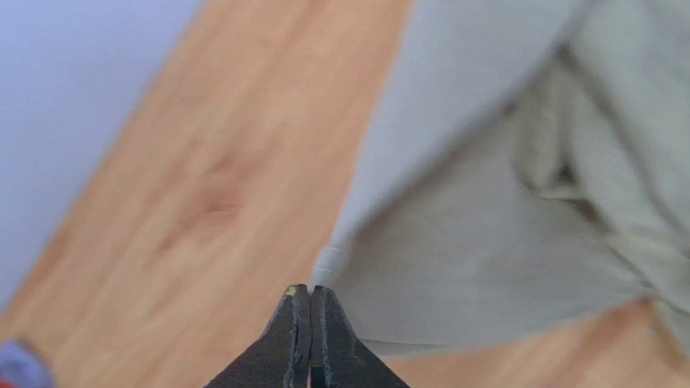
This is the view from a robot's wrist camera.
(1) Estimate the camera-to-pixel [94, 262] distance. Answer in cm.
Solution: 54.9 cm
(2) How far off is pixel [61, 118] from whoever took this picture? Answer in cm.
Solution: 52.5 cm
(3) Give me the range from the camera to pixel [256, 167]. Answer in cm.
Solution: 48.1 cm
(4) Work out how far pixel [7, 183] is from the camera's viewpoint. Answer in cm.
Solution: 52.5 cm
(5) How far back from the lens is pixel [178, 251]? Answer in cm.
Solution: 50.1 cm
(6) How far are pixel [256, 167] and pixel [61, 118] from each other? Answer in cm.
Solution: 19.5 cm
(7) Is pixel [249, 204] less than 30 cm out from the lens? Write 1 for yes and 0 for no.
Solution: 0
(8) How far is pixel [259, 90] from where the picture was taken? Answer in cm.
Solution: 49.7 cm
